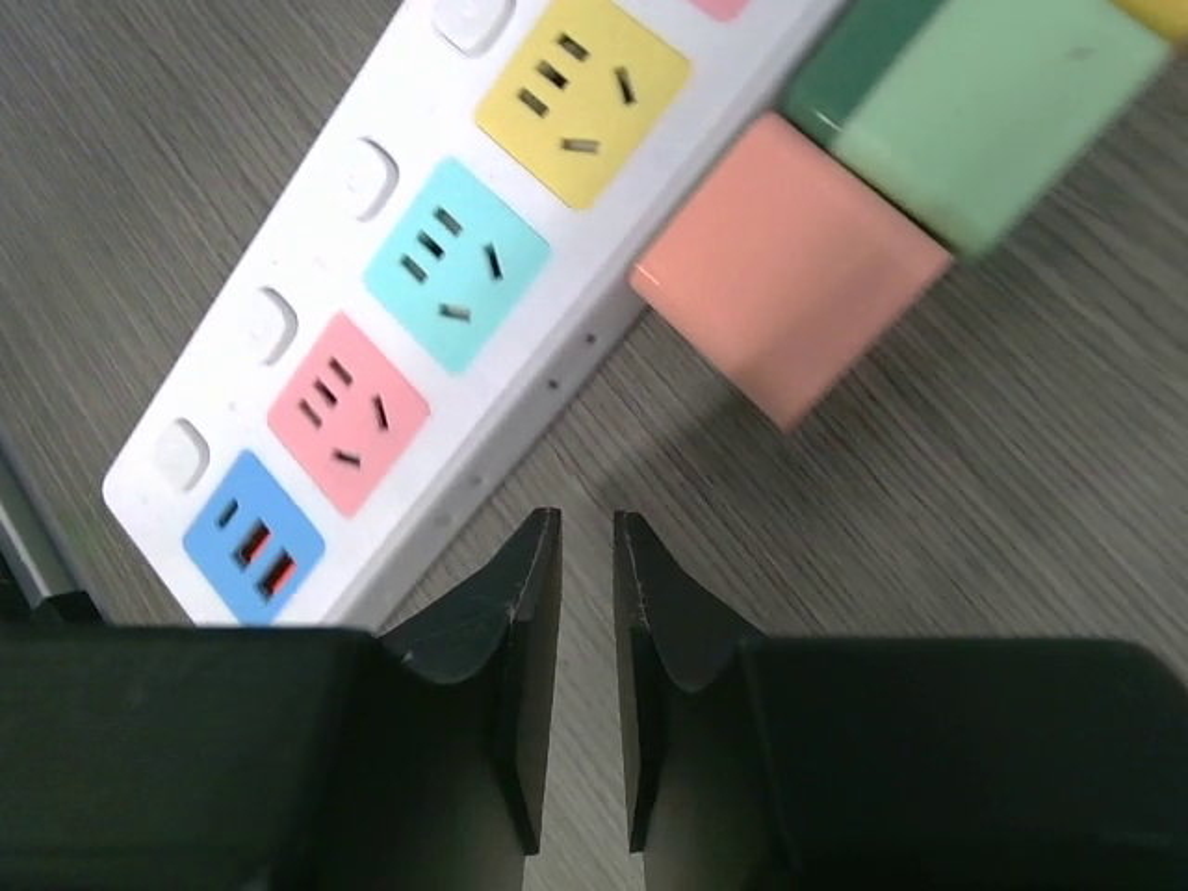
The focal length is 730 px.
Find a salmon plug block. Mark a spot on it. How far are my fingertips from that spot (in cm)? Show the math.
Where the fingertips would meet: at (583, 532), depth ≈ 14.9 cm
Salmon plug block: at (789, 260), depth ≈ 12.8 cm
Forward = object depth − fingertip depth = 12.8 − 14.9 = -2.1 cm
Right of the fingertips ≈ 3.7 cm
Down from the fingertips ≈ -5.0 cm
Distance = √(forward² + right² + down²) = √((-2.1)² + 3.7² + (-5.0)²) = 6.6 cm
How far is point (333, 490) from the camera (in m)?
0.163
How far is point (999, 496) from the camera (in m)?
0.142
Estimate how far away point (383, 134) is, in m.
0.156
